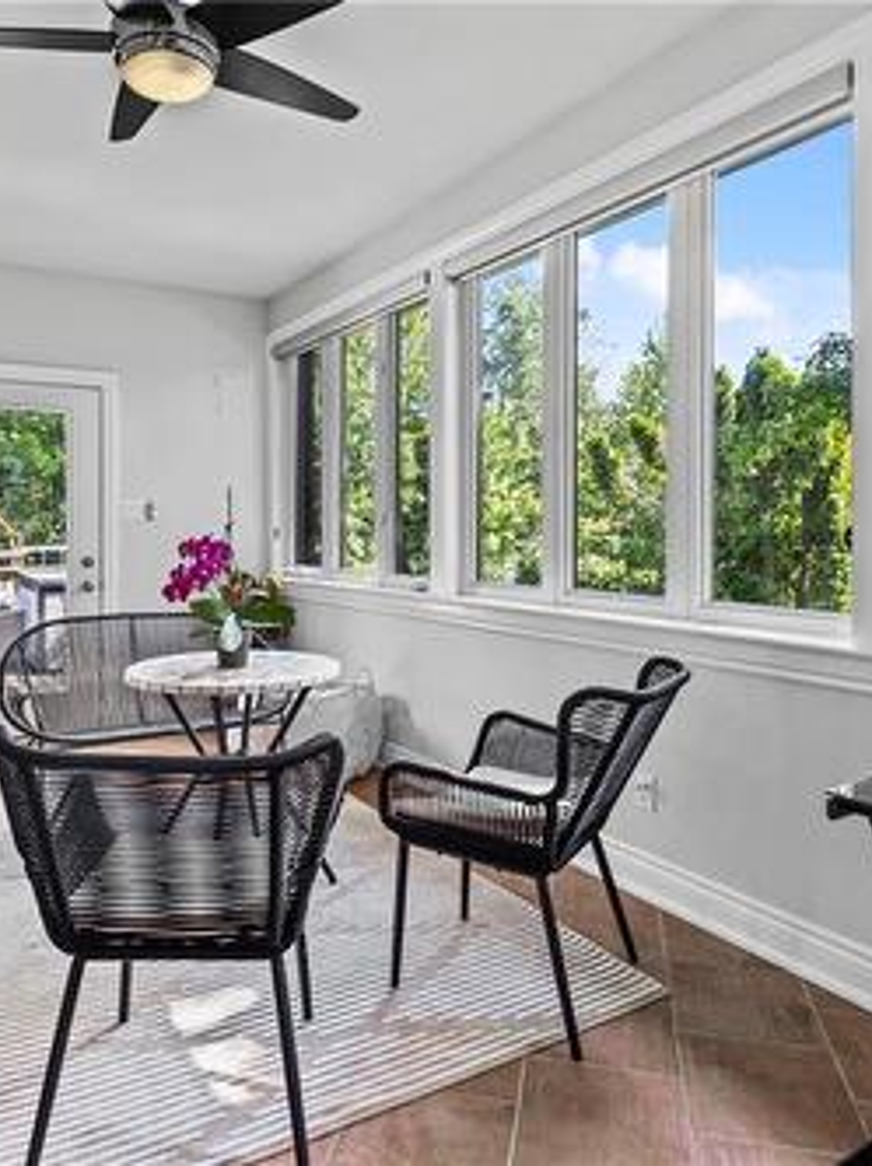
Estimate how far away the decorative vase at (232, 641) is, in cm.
295.8
